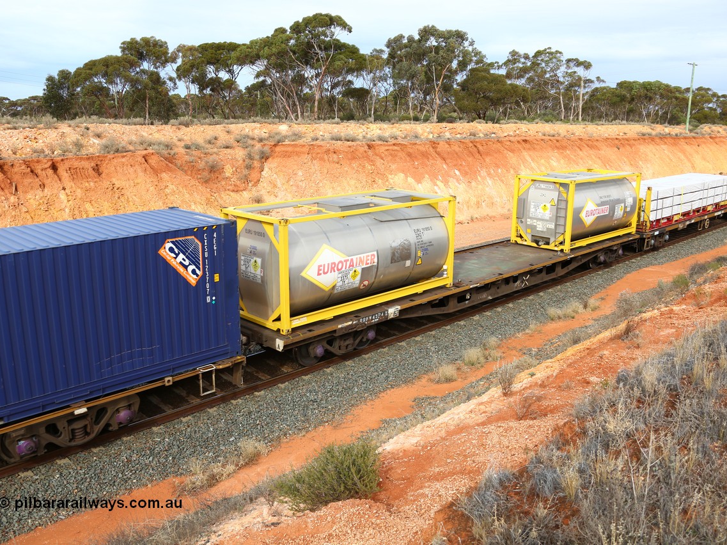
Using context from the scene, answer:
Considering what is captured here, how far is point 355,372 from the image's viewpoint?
12513mm

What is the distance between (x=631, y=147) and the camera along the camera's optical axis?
168ft

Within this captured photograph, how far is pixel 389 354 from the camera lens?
13461mm

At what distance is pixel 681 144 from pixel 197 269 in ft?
195

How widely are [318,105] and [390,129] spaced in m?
24.3

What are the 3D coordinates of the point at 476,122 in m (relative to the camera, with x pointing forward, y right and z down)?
(52.99, 10.15, -13.49)

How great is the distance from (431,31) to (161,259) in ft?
195

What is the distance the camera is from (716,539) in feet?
14.3

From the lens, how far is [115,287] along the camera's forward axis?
9.32m

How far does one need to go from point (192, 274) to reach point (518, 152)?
34.3 meters

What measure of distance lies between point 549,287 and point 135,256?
13422mm

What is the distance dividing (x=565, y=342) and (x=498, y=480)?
27.9ft

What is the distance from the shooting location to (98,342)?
9251 mm

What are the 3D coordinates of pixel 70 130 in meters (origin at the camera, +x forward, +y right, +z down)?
(27.45, -13.54, -6.58)

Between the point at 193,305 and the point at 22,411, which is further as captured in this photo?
the point at 193,305

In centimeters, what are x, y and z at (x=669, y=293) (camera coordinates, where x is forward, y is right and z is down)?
(1591, 832, 57)

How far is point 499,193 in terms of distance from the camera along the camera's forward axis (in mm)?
36487

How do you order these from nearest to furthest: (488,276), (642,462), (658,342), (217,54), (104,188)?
(642,462) → (658,342) → (488,276) → (104,188) → (217,54)

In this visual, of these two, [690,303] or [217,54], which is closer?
[690,303]

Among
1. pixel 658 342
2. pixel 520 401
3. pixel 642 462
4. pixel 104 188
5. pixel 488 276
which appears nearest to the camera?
pixel 642 462

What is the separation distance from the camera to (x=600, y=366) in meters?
9.54

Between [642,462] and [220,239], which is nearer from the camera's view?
[642,462]

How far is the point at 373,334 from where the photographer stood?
538 inches
